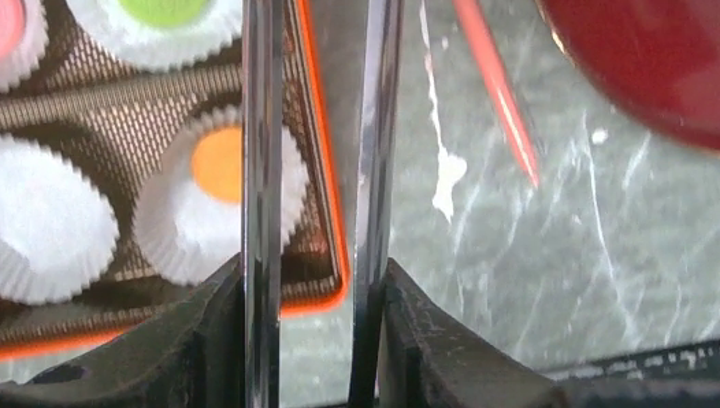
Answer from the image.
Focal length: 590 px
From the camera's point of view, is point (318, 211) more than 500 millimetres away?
No
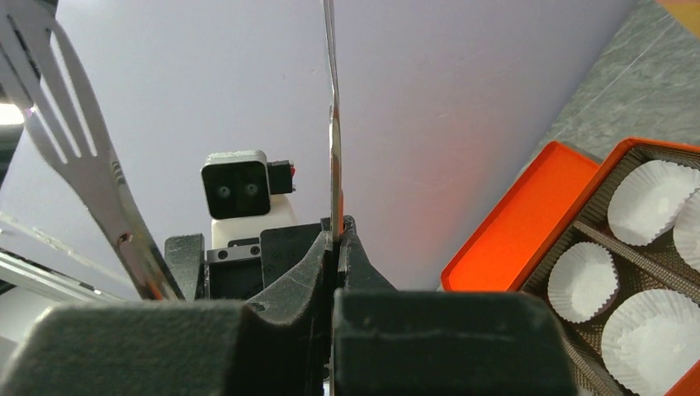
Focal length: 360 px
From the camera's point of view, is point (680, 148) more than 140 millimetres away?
Yes
